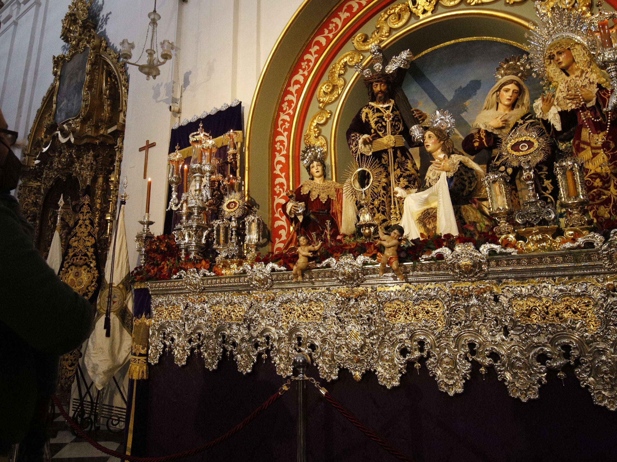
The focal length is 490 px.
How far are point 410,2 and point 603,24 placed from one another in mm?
2004

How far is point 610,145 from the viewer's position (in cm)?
328

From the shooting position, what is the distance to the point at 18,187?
28.7 ft

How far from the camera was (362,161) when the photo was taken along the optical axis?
177 inches

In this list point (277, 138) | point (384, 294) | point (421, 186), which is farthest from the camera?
point (277, 138)

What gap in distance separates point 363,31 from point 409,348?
354 centimetres

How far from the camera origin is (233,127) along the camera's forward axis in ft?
17.2

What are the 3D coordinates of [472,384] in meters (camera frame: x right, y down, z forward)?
(0.79, 0.75, 2.55)

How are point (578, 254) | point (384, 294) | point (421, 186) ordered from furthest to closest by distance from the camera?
point (421, 186) → point (384, 294) → point (578, 254)

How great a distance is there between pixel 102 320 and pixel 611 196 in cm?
511

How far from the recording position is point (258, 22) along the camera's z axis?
5.53m

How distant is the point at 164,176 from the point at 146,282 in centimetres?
218

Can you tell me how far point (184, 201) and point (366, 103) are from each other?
214 cm

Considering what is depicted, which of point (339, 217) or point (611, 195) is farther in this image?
point (339, 217)

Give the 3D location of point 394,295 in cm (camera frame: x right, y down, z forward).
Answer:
(47, 35, 280)

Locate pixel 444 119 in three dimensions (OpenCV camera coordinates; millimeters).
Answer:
(1111, -940, 4096)

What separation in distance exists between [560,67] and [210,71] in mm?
3898

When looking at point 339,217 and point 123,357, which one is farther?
point 123,357

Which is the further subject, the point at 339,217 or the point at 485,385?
the point at 339,217

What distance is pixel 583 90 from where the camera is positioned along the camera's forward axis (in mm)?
3349

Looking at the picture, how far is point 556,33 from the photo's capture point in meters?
3.55

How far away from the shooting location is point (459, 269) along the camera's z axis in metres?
2.60

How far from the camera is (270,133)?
17.4 feet
